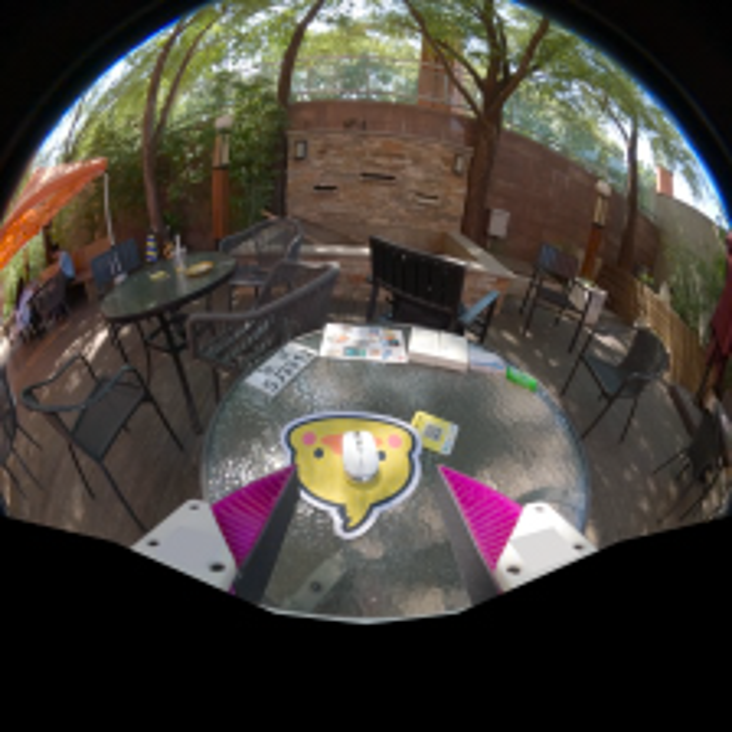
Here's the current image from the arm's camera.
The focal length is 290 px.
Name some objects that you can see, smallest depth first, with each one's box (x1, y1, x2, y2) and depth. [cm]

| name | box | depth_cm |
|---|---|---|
| white computer mouse | [343, 431, 379, 484] | 42.2 |
| yellow cartoon mouse pad | [281, 412, 422, 539] | 47.3 |
| round glass patio table | [203, 356, 588, 621] | 50.6 |
| yellow card | [412, 412, 458, 454] | 51.9 |
| green packet | [507, 366, 539, 392] | 64.9 |
| open book | [408, 327, 467, 373] | 69.4 |
| round glass patio table | [101, 252, 235, 431] | 98.3 |
| black metal chair | [366, 235, 500, 343] | 118.1 |
| black metal chair | [219, 219, 304, 310] | 220.4 |
| black metal chair | [520, 245, 591, 353] | 322.0 |

